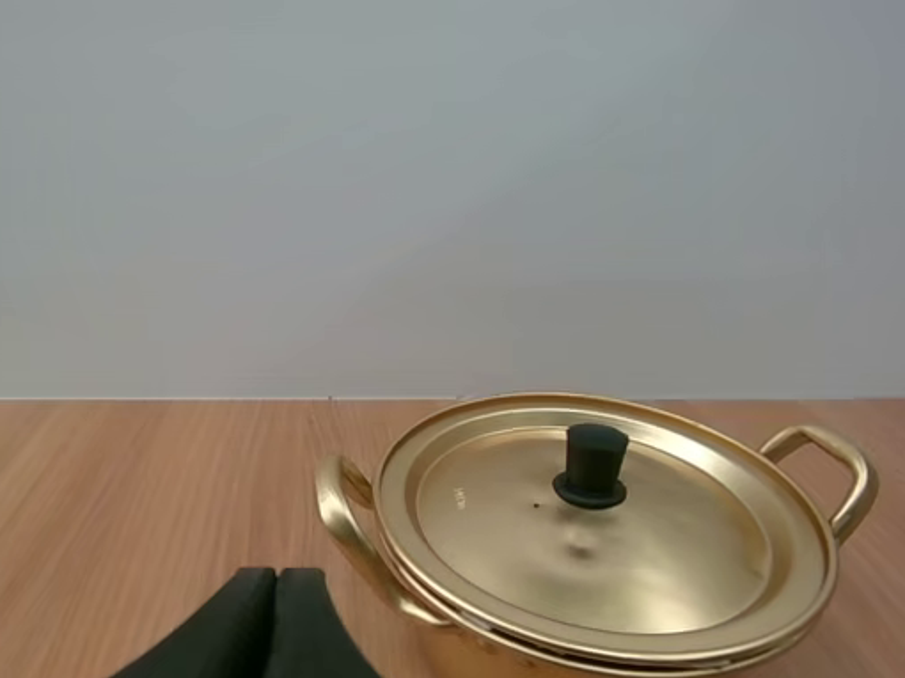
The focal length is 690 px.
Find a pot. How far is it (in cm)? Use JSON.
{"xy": [595, 662], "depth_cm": 20.4}
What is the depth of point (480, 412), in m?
0.331
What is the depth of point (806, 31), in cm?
39.1
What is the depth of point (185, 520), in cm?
37.7
